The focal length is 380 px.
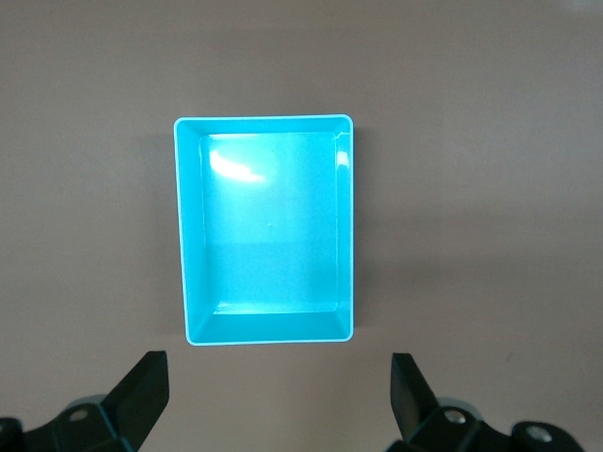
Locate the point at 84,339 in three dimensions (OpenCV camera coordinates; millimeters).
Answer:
(-370, 193, 638)

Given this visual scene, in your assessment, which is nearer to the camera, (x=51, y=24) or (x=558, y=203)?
(x=51, y=24)

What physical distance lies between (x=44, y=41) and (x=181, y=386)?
1.959ft

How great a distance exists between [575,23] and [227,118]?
0.57 m

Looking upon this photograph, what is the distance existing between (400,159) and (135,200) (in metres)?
0.44

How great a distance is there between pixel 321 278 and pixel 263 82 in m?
0.33

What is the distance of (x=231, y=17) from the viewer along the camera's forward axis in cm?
58.7

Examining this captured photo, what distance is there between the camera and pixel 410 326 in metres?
0.65

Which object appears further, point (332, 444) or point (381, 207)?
point (332, 444)

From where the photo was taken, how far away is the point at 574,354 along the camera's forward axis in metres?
0.67

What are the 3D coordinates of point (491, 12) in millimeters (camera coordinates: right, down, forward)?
(300, -338, 597)

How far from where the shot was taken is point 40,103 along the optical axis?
59.4 cm

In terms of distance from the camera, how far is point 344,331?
56.8cm

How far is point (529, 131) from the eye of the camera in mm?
620

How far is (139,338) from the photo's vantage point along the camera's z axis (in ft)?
2.10

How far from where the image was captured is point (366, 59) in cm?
60.0

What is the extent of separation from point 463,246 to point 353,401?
33.4 cm

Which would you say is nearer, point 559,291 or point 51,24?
point 51,24

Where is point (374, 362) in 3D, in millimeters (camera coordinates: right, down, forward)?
(128, 240, 659)

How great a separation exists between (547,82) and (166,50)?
2.008 ft

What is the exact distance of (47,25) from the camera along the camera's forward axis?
0.58 meters
